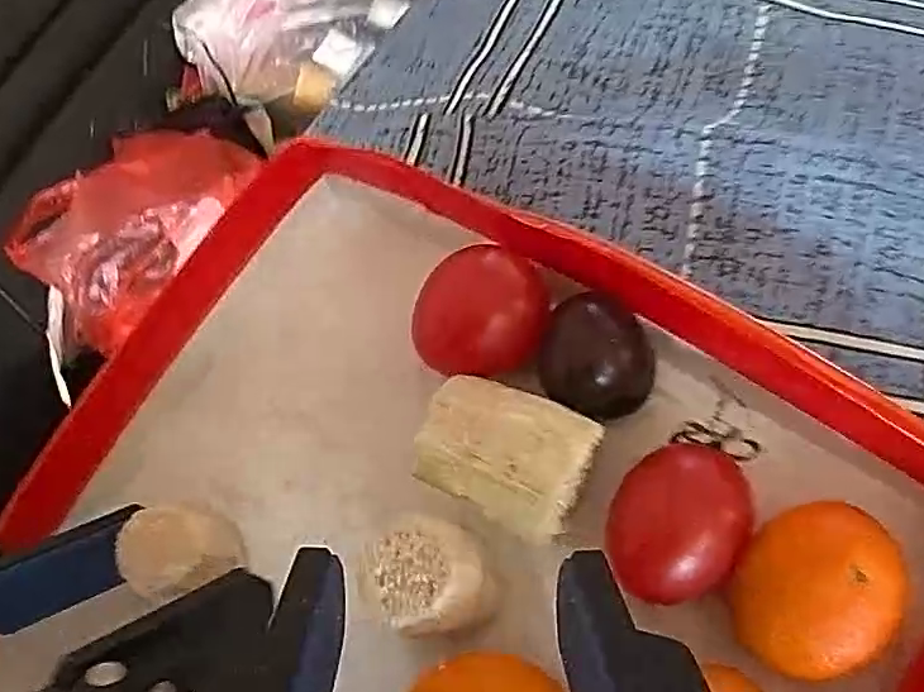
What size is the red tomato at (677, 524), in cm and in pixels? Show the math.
Real size ≈ 3.3 cm
Edge pixels: (640, 599), (715, 450)
Size in the image = √((715 - 640)² + (599 - 450)²) = 167 px
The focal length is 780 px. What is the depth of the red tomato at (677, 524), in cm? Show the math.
Distance = focal length × real size / size in the image = 780 × 3.3 / 167 = 15.4 cm
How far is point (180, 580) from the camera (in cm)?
17.5
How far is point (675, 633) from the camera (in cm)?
15.3
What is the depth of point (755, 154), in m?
0.182
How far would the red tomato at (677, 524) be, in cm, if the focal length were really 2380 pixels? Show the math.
Distance = focal length × real size / size in the image = 2380 × 3.3 / 167 = 47.0 cm
